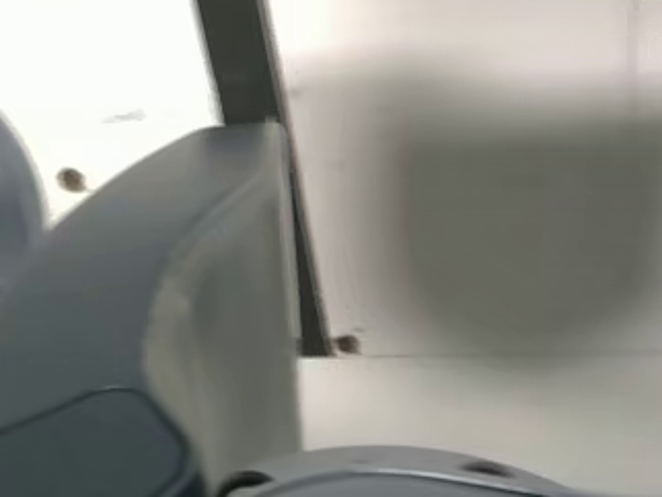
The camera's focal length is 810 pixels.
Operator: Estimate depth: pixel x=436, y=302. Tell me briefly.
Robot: Looking through the camera, pixel x=436, y=302 is about 25.6 cm away.
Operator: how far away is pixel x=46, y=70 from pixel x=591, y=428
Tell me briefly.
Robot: The distance separating pixel x=591, y=428 and pixel x=46, y=70 is roughly 20.9 cm.
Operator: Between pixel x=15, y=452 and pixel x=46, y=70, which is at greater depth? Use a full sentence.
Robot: Between pixel x=15, y=452 and pixel x=46, y=70, the more distant from the lens is pixel x=46, y=70.
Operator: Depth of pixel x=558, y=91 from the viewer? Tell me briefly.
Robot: By my estimate, pixel x=558, y=91 is 21.4 cm from the camera.
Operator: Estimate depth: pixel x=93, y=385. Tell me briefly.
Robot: The distance between the lens and pixel x=93, y=385 is 7.4 cm.
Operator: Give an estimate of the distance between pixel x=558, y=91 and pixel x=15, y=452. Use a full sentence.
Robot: Taking depth into account, pixel x=558, y=91 and pixel x=15, y=452 are 18.0 cm apart.
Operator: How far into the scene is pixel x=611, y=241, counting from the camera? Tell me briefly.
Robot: The z-distance from the camera to pixel x=611, y=241 is 23.7 cm.
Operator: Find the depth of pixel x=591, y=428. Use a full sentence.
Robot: The estimated depth of pixel x=591, y=428 from the camera is 27.7 cm.
